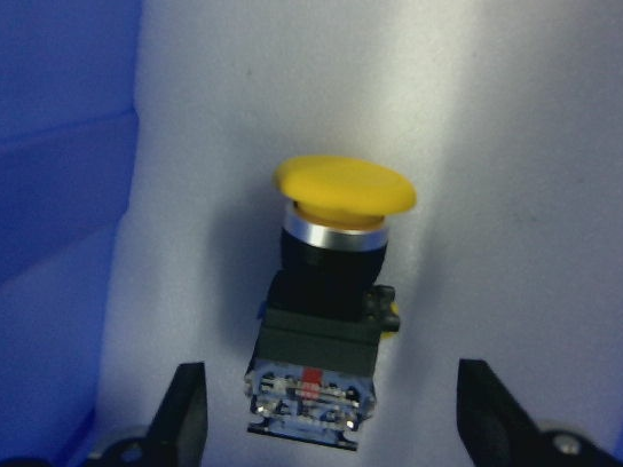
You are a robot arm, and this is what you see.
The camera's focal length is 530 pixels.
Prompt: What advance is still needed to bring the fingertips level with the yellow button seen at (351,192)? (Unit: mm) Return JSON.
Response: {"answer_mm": 10}

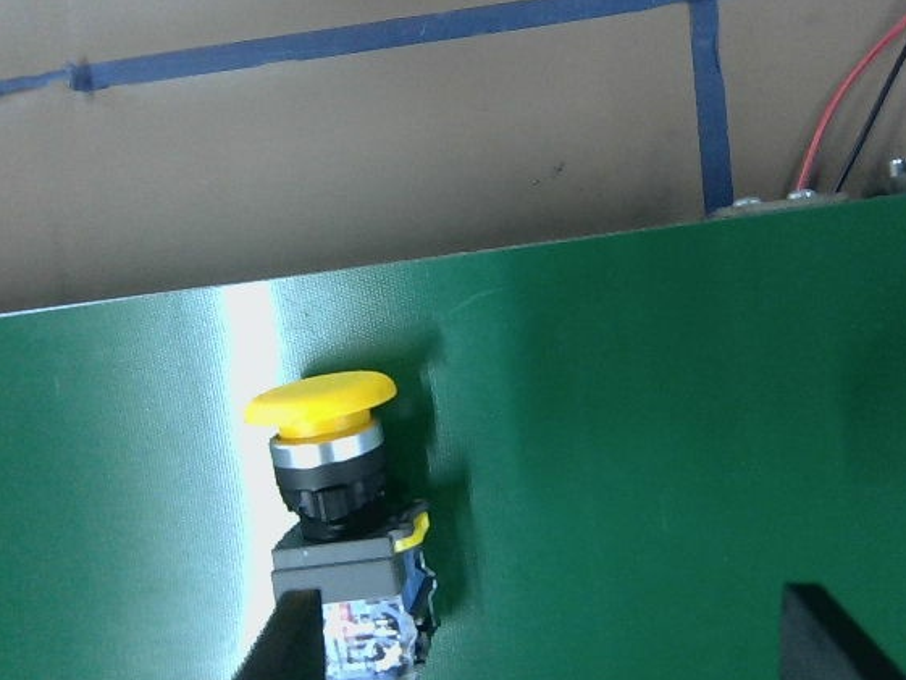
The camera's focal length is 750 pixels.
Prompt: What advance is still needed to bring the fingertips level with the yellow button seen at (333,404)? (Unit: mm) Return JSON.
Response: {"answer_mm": 37}

